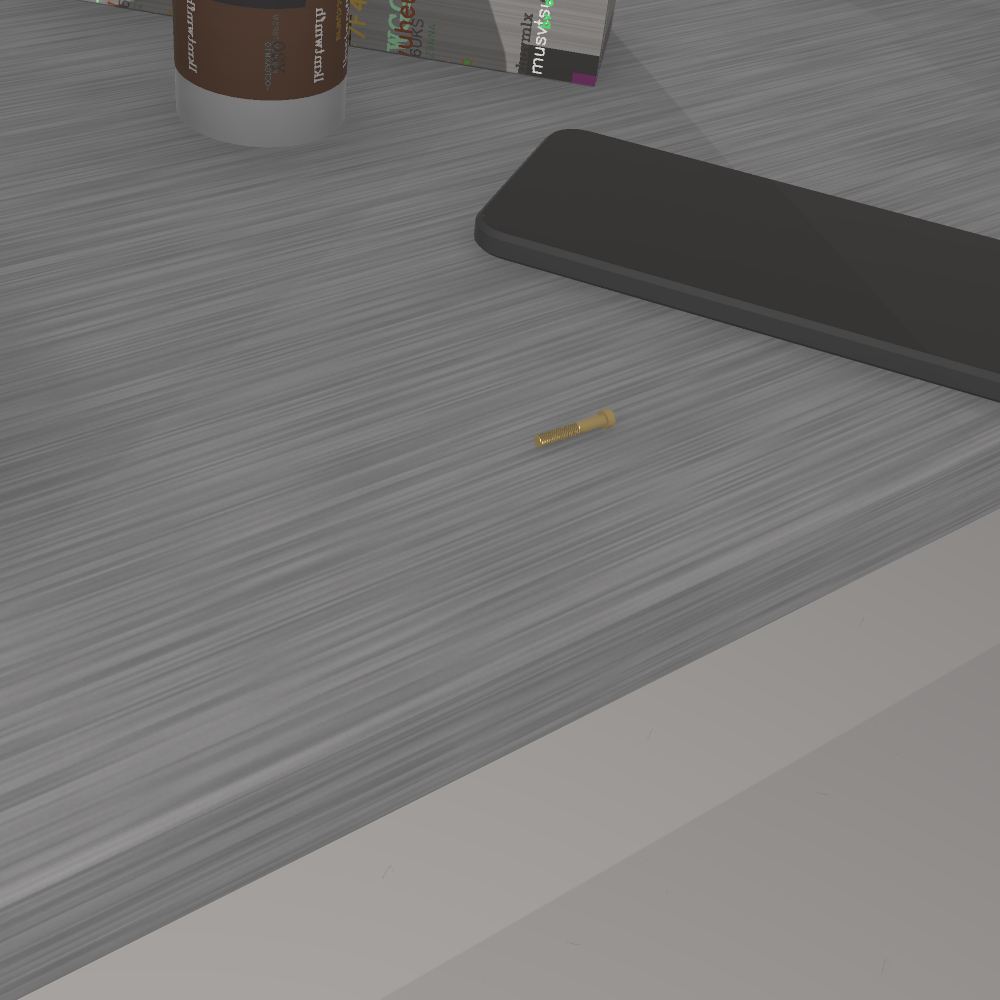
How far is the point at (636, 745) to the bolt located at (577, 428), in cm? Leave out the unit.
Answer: 117.0
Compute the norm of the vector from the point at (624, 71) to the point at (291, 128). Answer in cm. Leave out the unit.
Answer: 13.6
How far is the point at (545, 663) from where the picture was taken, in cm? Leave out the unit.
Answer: 29.6
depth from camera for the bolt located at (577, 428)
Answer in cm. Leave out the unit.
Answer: 34.5
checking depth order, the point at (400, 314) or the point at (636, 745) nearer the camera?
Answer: point at (400, 314)
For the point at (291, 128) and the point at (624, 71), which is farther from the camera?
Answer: point at (624, 71)
